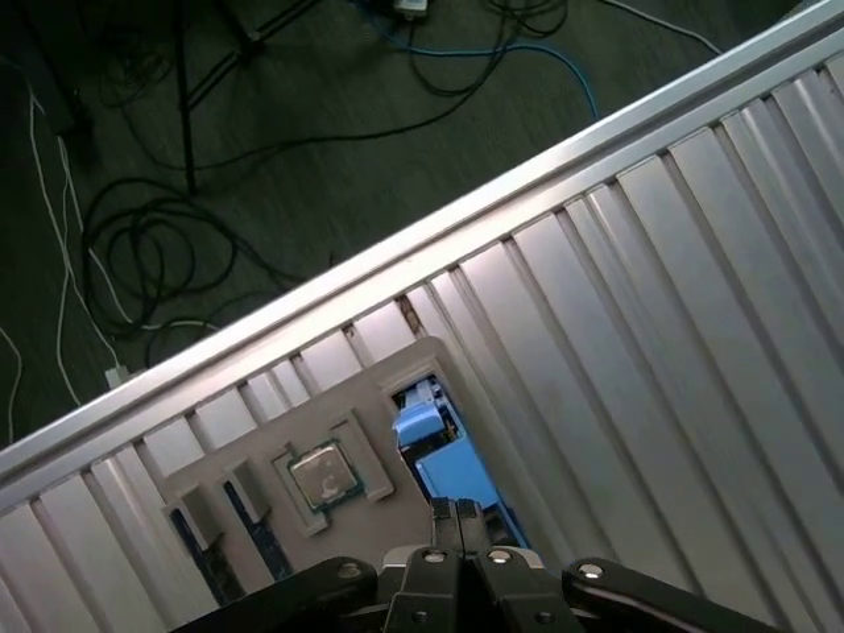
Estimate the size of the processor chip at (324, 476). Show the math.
Actual size ≈ 3.6 cm
Edges: (310, 452), (338, 501)
Apparent size = √((338 - 310)² + (501 - 452)²) = 56 px
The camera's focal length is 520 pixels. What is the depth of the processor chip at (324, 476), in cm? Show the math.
Depth = focal length × actual size / apparent size = 520 × 3.6 / 56 = 33.4 cm
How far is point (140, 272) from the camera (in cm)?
119.4
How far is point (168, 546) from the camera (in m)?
0.345
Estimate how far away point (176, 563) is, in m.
0.345
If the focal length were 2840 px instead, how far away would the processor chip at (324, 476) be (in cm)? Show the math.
Depth = focal length × actual size / apparent size = 2840 × 3.6 / 56 = 182.6 cm
